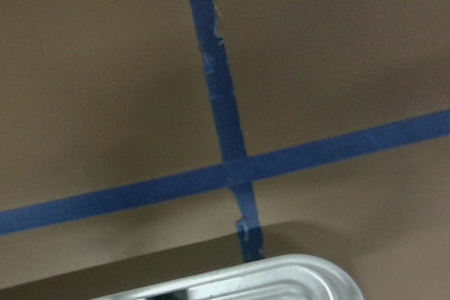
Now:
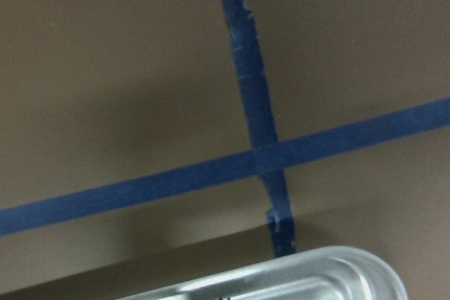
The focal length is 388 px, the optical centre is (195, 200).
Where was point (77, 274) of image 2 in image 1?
[61, 274]
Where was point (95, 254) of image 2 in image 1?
[78, 256]
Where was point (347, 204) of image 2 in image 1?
[312, 216]
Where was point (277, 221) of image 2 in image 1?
[246, 230]
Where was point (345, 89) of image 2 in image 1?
[308, 110]
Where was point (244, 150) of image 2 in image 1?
[215, 163]
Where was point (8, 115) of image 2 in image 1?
[4, 127]
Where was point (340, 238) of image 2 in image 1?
[305, 248]
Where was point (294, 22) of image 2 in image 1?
[261, 49]
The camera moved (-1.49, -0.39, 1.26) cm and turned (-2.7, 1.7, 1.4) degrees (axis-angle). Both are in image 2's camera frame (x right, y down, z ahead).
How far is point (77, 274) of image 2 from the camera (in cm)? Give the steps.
Match in image 1: (61, 274)
Lens distortion: small
With the camera's turn undone = (61, 274) rotated by (2.7, -1.7, -1.4) degrees = (51, 259)
Parallax in x = 51 - 77 = -26 px
Pixels from centre = 51 - 195 = -144 px
Depth = (focal length × move right - pixels from centre × move ahead) / parallax = (388 × (-1.49) - (-144) × 1.26) / (-26) = (-578.12 - (-181.44)) / (-26) = -396.68 / (-26) = 15.3 cm
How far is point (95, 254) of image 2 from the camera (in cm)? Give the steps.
Match in image 1: (78, 256)
Lens distortion: small
With the camera's turn undone = (78, 256) rotated by (2.7, -1.7, -1.4) degrees = (67, 241)
Parallax in x = 67 - 95 = -28 px
Pixels from centre = 67 - 195 = -128 px
Depth = (focal length × move right - pixels from centre × move ahead) / parallax = (388 × (-1.49) - (-128) × 1.26) / (-28) = (-578.12 - (-161.28)) / (-28) = -416.84 / (-28) = 14.9 cm
